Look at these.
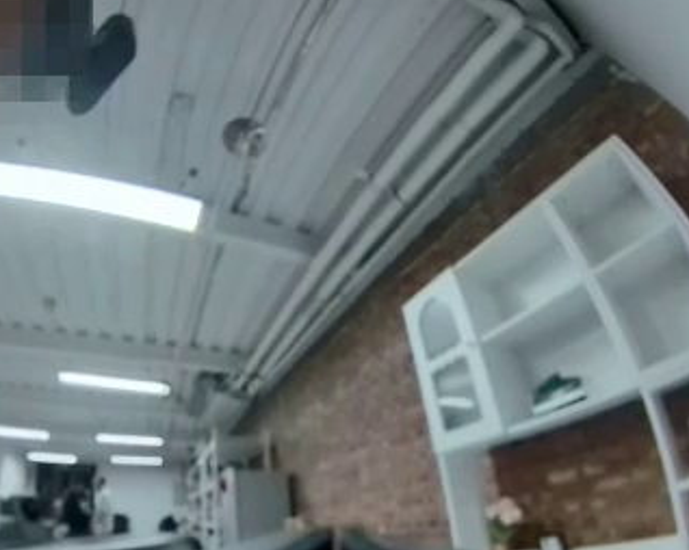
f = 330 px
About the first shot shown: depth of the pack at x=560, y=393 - 0.77 m
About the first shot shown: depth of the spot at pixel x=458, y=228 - 1.76 m
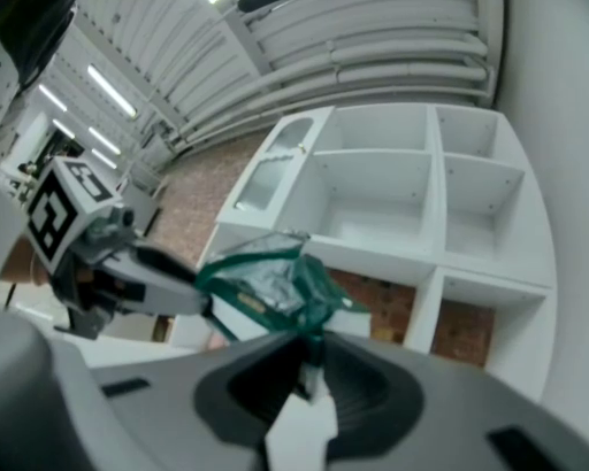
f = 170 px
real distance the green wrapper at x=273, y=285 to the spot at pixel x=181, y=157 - 3.79 m
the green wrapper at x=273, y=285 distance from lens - 0.13 m
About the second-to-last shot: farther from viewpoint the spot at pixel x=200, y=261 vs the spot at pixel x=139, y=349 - the spot at pixel x=139, y=349
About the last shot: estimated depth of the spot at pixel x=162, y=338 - 0.89 m
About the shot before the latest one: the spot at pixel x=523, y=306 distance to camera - 1.21 m
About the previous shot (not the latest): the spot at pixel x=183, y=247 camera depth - 2.33 m
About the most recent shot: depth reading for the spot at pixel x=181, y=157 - 2.88 m
